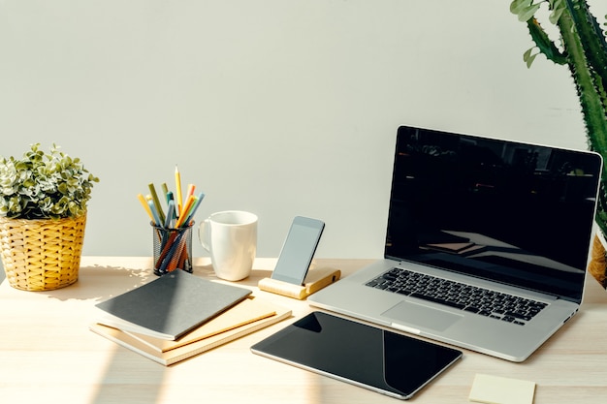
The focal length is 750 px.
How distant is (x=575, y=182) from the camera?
1.18 meters

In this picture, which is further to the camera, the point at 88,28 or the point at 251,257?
the point at 88,28

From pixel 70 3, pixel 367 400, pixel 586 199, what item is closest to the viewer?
pixel 367 400

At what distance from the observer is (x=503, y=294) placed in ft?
4.05

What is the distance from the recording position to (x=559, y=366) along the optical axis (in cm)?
103

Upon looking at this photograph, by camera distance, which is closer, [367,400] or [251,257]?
[367,400]

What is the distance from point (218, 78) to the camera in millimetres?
1763

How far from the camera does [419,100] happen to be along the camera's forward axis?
1.81 m

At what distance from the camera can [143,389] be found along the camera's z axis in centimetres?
94

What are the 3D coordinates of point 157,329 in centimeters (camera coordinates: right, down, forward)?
(-21, 18, 106)

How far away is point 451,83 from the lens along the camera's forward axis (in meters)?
1.81

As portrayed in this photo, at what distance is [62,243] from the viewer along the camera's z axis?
1232 mm

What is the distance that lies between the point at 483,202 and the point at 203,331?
524mm

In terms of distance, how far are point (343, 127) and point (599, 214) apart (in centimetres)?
65

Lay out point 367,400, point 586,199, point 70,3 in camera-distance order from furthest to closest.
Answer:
point 70,3
point 586,199
point 367,400

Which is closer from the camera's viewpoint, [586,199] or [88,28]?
[586,199]

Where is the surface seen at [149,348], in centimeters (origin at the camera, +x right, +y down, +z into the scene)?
(-21, 20, 103)

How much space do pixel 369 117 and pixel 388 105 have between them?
0.05m

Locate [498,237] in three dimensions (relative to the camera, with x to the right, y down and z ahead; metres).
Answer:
(0.33, 0.06, 1.26)

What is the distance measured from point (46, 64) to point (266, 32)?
1.68 ft

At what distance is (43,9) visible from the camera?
5.55ft

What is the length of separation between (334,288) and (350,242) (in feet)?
2.14

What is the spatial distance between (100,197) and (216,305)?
766 mm
